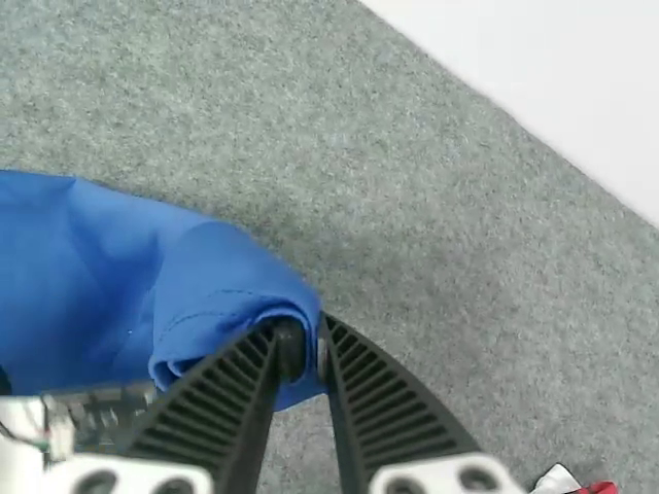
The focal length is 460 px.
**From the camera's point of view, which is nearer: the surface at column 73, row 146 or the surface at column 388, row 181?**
The surface at column 73, row 146.

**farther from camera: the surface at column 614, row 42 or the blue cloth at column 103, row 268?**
The surface at column 614, row 42.

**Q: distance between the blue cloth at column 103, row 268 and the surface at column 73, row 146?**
89 millimetres.

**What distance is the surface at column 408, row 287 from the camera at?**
347 millimetres.

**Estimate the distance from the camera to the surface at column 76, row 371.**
250 millimetres.

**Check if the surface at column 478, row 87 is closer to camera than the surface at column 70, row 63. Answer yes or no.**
No.

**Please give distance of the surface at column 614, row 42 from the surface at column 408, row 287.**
216 millimetres.

